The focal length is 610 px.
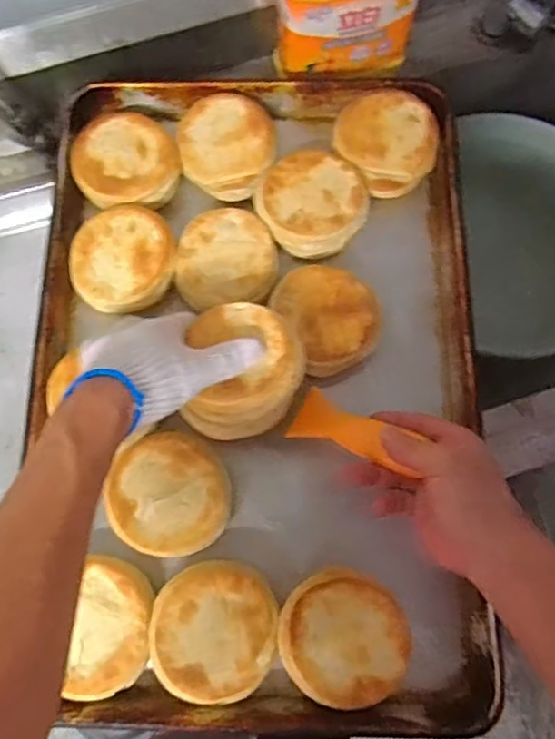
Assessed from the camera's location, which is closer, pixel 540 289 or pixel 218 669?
pixel 218 669

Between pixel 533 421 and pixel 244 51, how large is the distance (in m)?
0.61

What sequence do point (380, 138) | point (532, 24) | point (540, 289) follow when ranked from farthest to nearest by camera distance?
1. point (540, 289)
2. point (532, 24)
3. point (380, 138)

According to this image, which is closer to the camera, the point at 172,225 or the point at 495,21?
the point at 172,225

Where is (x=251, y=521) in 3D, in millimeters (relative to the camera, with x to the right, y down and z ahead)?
(-25, 140, 569)

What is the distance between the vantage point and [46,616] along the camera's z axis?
12.60 inches

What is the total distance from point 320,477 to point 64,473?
11.94 inches

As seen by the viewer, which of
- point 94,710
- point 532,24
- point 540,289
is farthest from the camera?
point 540,289

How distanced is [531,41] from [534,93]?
159 mm

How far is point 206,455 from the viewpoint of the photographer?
553 millimetres

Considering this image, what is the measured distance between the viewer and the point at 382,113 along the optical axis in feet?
2.09

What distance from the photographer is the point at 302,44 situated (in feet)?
2.16

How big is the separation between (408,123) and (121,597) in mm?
533

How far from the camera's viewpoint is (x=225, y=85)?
2.082 ft

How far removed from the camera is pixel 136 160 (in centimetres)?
61.7

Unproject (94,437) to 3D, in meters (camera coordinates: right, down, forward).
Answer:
(-0.116, 0.043, 0.385)

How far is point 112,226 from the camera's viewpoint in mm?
601

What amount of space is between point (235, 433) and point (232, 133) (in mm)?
319

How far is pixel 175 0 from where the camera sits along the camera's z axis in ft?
2.22

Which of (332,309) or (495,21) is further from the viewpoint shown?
(495,21)

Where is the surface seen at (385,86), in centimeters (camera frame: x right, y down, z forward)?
(11.3, -29.8, 64.1)

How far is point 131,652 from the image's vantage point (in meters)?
0.51

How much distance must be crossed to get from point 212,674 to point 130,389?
0.25 metres
